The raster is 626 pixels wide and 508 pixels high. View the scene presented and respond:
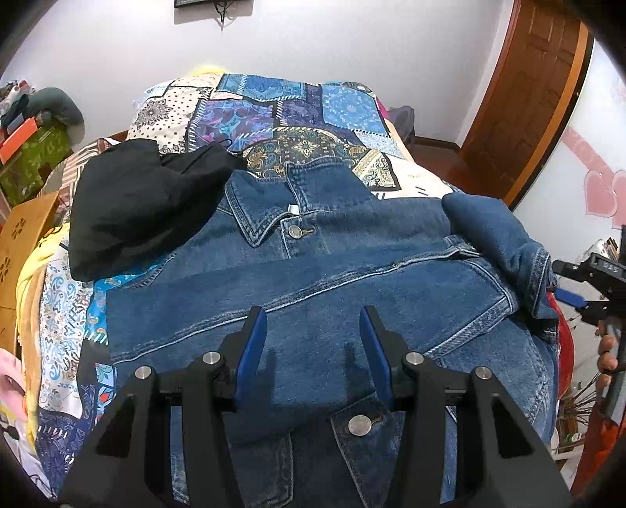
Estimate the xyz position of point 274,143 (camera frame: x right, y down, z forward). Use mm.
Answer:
(-60, -166, 339)

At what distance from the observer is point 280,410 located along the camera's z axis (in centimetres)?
14.3

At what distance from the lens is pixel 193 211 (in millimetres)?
268

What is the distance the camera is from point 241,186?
0.277 metres

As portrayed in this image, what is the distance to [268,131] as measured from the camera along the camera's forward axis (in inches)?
14.62

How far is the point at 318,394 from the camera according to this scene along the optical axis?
0.148 metres

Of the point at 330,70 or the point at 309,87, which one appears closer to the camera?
the point at 309,87

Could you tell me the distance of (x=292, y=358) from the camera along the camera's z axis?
169 millimetres

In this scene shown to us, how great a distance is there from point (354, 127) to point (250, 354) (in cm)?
64.6

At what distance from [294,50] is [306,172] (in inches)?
50.00

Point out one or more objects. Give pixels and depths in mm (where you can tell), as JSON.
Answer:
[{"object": "blue denim jacket", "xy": [313, 266], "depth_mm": 234}, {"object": "black garment", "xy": [144, 203], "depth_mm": 230}, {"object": "wooden door", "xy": [524, 98]}]

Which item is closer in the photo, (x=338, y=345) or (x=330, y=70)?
(x=338, y=345)

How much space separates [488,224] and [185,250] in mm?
337

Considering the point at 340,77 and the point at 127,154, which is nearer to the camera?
the point at 127,154

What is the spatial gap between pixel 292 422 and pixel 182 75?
4.966 ft

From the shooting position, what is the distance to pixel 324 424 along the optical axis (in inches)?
5.29

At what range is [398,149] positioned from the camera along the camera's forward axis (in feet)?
1.875

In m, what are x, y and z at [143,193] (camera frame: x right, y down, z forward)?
(-0.205, -0.071, 0.232)
